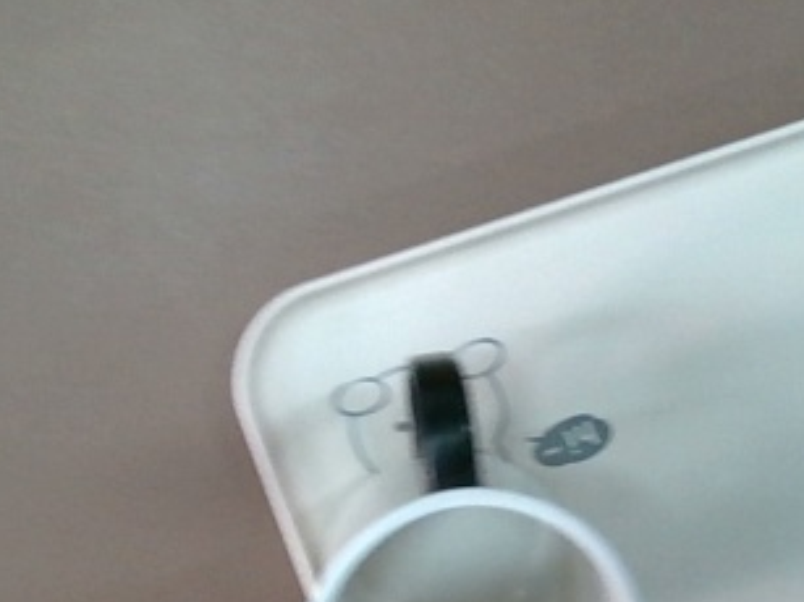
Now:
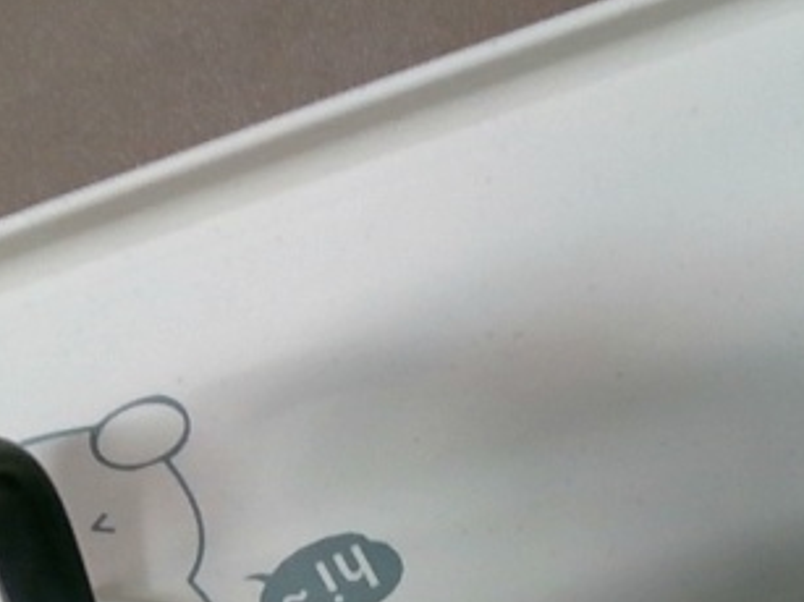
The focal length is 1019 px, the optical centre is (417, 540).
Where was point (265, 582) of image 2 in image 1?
[537, 442]
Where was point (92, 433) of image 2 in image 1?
[449, 356]
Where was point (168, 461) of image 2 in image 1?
[491, 374]
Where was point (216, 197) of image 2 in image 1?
[526, 234]
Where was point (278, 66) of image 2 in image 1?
[562, 167]
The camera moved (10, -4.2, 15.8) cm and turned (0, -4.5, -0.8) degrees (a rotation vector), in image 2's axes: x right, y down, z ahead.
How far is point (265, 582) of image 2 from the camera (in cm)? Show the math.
Same point in image 1: (537, 442)
Lens distortion: small
Without the rotation = (537, 442) rotated by (0, 4.5, 0.8) degrees = (620, 443)
Parallax in x = 620 − 265 = 355 px
Pixels from centre = 620 − 417 = 203 px
Depth = (focal length × move right − pixels from centre × move ahead) / parallax = (1019 × 10 − 203 × 15.8) / 355 = (10190 − 3207.4) / 355 = 6982.6 / 355 = 19.7 cm
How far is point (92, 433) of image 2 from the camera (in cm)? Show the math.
Same point in image 1: (449, 356)
Lens distortion: small
Without the rotation = (449, 356) rotated by (0, 4.5, 0.8) degrees = (532, 356)
Parallax in x = 532 − 92 = 440 px
Pixels from centre = 532 − 417 = 115 px
Depth = (focal length × move right − pixels from centre × move ahead) / parallax = (1019 × 10 − 115 × 15.8) / 440 = (10190 − 1817) / 440 = 8373 / 440 = 19.0 cm
